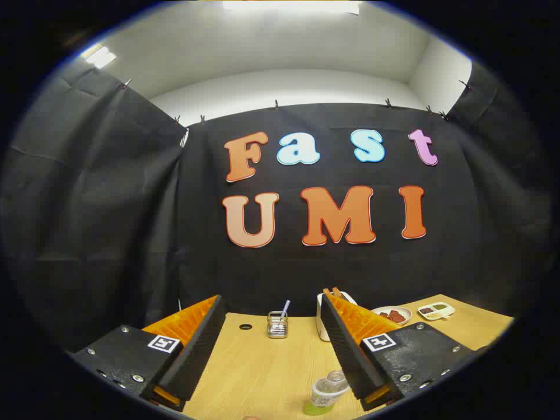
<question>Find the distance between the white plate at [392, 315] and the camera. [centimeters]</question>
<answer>58.5 centimeters.</answer>
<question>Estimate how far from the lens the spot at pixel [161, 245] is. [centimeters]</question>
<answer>88.0 centimeters.</answer>
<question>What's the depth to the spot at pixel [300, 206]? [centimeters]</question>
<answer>94.6 centimeters.</answer>
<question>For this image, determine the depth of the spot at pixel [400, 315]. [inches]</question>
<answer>22.3 inches.</answer>
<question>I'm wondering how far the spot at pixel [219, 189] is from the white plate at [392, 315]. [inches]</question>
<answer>45.0 inches.</answer>
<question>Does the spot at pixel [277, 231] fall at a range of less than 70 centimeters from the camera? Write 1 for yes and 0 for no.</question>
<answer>0</answer>
